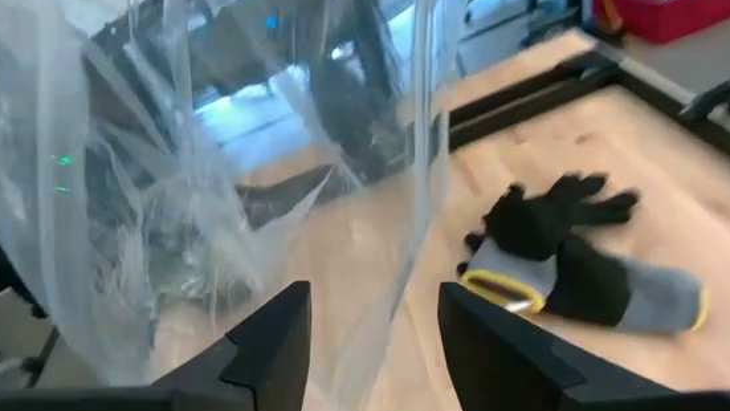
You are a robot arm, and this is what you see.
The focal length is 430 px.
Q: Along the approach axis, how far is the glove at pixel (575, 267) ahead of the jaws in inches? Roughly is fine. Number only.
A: 10
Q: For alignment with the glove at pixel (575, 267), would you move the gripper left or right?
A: right
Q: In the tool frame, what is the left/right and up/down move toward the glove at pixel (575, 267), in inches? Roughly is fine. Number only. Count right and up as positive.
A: (8, -4)
